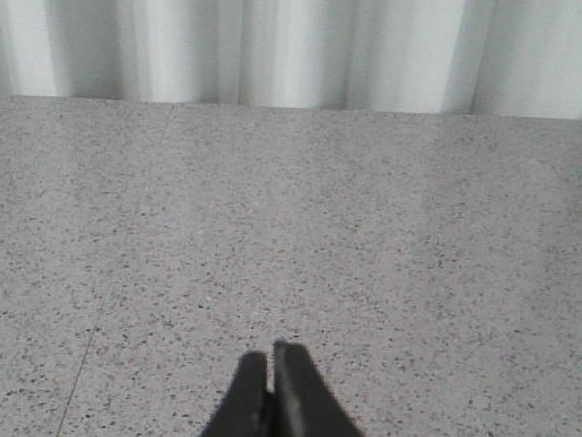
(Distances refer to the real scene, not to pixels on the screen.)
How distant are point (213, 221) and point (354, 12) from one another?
0.301m

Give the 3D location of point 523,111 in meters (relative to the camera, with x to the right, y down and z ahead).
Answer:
(0.251, -0.116, 0.717)

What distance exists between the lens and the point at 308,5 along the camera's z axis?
24.84 inches

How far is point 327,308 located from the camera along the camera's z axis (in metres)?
0.409

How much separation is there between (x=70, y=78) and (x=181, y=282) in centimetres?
32.5

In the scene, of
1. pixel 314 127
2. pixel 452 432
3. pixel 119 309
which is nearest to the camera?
pixel 452 432

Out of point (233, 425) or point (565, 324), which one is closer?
point (233, 425)

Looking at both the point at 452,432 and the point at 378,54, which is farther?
the point at 378,54

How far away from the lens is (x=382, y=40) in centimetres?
67.7

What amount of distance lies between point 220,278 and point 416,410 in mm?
151

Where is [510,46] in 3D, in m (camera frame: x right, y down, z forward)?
(0.228, -0.179, 0.690)

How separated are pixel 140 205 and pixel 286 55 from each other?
9.94 inches

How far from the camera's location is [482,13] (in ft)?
2.161

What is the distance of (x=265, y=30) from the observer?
0.657 meters

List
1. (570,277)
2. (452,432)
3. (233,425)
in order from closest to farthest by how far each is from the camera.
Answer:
(233,425)
(452,432)
(570,277)

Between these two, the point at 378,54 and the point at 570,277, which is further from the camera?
the point at 378,54

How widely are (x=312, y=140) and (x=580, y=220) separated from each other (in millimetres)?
236

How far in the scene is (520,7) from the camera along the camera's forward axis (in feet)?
2.192

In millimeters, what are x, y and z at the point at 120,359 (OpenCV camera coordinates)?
(-95, 79, 359)

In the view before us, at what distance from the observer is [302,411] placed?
0.294 feet

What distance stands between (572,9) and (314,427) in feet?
2.192

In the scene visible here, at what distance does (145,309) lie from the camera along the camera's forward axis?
0.395 metres

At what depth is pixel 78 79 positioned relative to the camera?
64.8 centimetres
